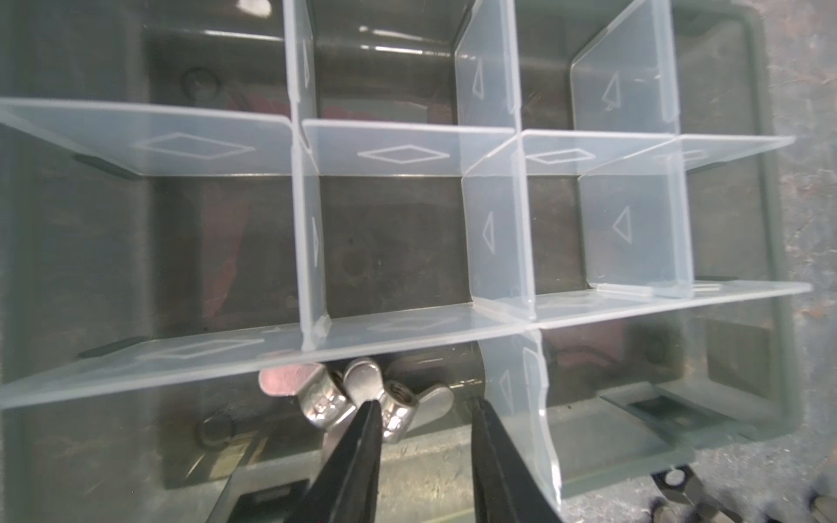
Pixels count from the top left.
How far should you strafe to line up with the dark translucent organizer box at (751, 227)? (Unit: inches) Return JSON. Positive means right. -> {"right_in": 6.8}
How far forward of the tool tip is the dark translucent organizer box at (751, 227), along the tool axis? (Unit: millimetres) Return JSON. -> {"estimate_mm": 78}
